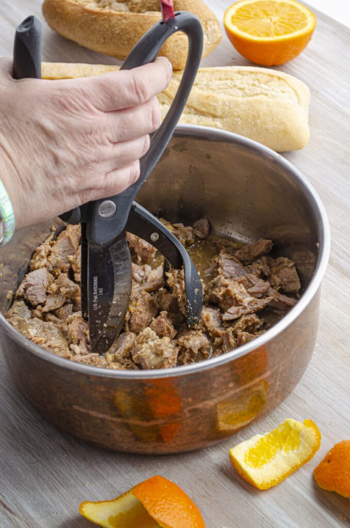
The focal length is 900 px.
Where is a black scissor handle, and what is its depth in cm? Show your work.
Position in the image: (168, 125)
Edges: (107, 242), (188, 13)
Size in the image = sqrt((188 - 107)^2 + (242 - 13)^2) = 243 px
Real size: about 14.4 cm
Distance = focal length * real size / size in the image = 900 * 14.4 / 243 = 53.3 cm
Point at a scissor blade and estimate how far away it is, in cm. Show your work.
Position in the image: (108, 291)
Edges: (101, 352), (122, 233)
Size in the image = sqrt((122 - 101)^2 + (352 - 233)^2) = 121 px
Real size: about 7.7 cm
Distance = focal length * real size / size in the image = 900 * 7.7 / 121 = 57.3 cm
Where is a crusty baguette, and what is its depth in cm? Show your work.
Position in the image: (230, 100)
Edges: (44, 64), (306, 115)
Size in the image = sqrt((306 - 44)^2 + (115 - 64)^2) = 267 px
Real size: about 21.7 cm
Distance = focal length * real size / size in the image = 900 * 21.7 / 267 = 73.1 cm
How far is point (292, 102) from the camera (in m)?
0.73
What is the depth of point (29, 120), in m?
0.47
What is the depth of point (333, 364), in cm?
60.3
